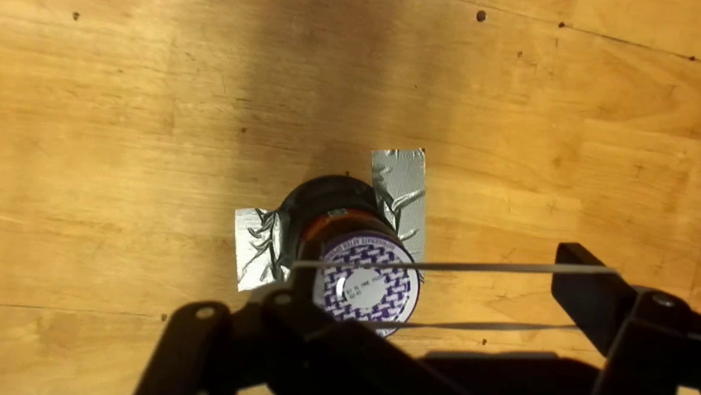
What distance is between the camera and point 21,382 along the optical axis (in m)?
0.352

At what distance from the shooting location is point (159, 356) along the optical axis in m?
0.093

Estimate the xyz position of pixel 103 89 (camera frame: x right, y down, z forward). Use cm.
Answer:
(-18.6, -8.2, 33.1)

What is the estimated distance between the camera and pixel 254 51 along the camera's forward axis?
345 mm

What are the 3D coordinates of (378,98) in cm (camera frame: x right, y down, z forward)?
(2.4, -8.4, 36.6)

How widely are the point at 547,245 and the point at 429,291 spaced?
0.403ft

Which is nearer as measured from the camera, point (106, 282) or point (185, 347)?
point (185, 347)

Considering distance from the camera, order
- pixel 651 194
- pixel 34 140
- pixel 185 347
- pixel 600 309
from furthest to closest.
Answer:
pixel 651 194 > pixel 34 140 > pixel 600 309 > pixel 185 347

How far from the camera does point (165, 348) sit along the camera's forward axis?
3.78 inches

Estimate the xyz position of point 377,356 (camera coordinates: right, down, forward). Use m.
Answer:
(0.005, 0.032, 0.087)

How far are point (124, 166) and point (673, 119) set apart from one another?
0.495 m

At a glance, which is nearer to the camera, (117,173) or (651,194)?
(117,173)

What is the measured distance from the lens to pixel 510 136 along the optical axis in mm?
391

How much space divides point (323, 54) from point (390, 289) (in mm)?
204

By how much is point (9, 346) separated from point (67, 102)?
0.196 metres

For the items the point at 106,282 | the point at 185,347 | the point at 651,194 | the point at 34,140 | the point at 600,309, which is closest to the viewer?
the point at 185,347

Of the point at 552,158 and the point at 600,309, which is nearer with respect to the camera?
the point at 600,309

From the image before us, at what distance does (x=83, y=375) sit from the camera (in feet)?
1.177

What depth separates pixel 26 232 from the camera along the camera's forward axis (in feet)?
1.109

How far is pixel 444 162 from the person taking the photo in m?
0.384

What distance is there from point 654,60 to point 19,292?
1.906 feet

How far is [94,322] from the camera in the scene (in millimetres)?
355

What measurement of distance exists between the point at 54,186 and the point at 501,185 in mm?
368
